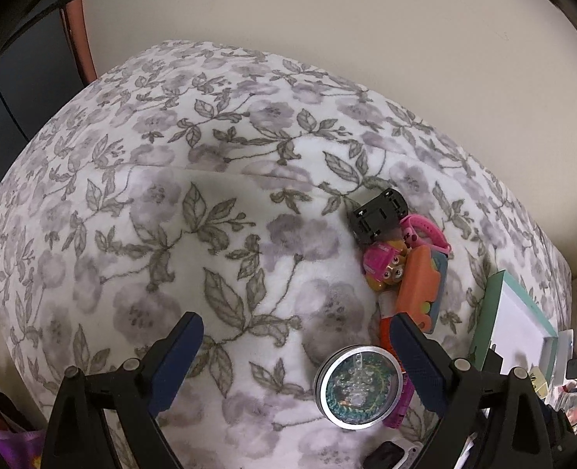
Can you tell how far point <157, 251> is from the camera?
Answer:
20.0 cm or so.
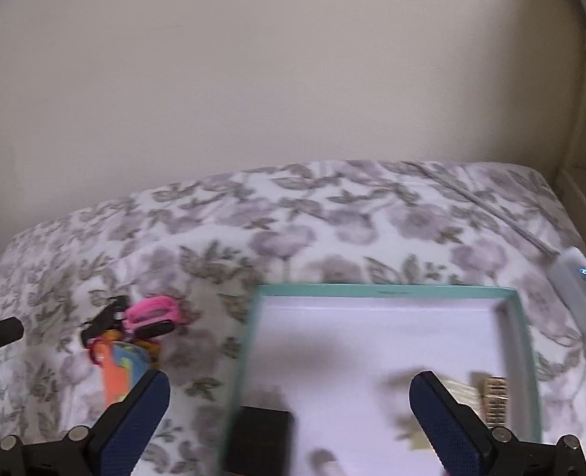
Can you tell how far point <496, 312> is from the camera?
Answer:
21.0 cm or so.
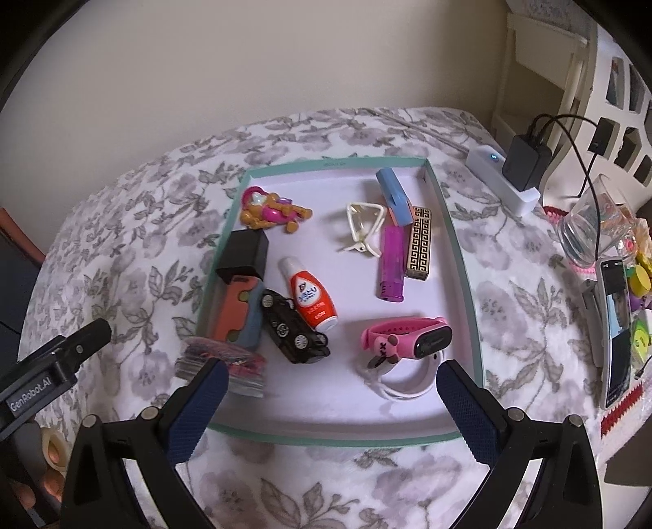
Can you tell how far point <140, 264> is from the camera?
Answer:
28.5 cm or so.
